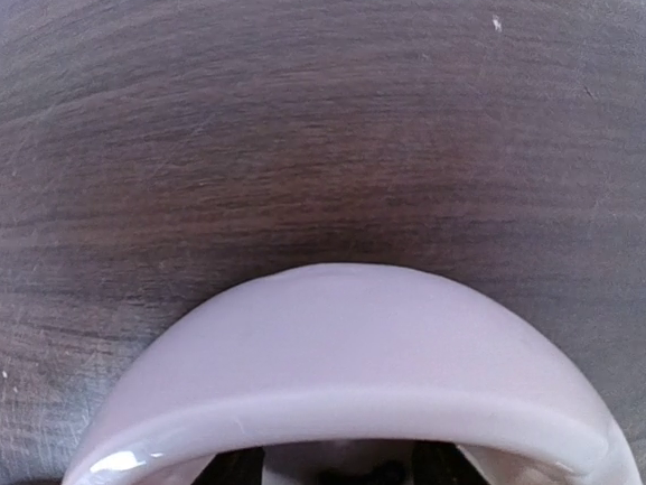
**Question:** From this vantage point, how far off is pixel [348, 14]?
**Answer:** Approx. 0.098 meters.

**Question:** Is pixel [600, 362] or pixel [548, 442] the nearer one?
**Answer:** Pixel [548, 442].

**Question:** Checking: how far is pixel [309, 212] from my camera right now?
**Answer:** Approx. 0.097 meters.

